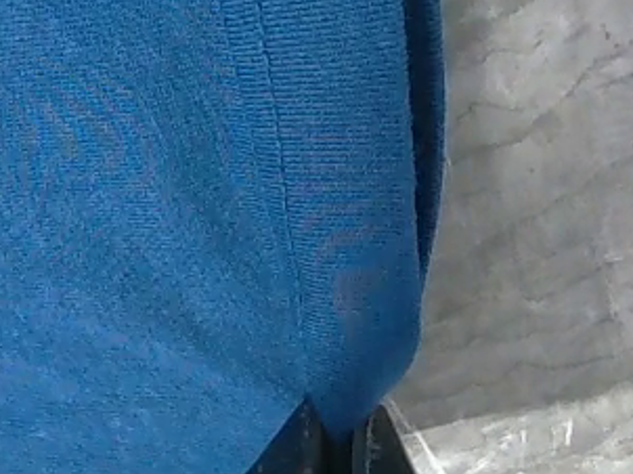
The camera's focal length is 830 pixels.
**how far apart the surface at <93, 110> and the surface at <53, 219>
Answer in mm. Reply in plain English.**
A string stretched from the surface at <93, 110> to the surface at <53, 219> would measure 20mm.

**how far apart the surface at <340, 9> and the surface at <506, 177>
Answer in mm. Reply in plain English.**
A string stretched from the surface at <340, 9> to the surface at <506, 177> would measure 35mm.

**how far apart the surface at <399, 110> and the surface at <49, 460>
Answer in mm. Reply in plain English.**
A string stretched from the surface at <399, 110> to the surface at <49, 460> would measure 101mm.

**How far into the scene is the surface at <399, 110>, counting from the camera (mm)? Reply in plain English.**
The camera sees the surface at <399, 110> at a depth of 109mm.

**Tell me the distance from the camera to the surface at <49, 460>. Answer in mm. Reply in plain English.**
The surface at <49, 460> is at a depth of 160mm.

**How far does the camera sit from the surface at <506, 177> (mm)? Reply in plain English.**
The scene depth at the surface at <506, 177> is 119mm.

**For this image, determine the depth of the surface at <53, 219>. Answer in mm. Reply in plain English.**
Along the camera's viewing axis, the surface at <53, 219> is 127mm out.

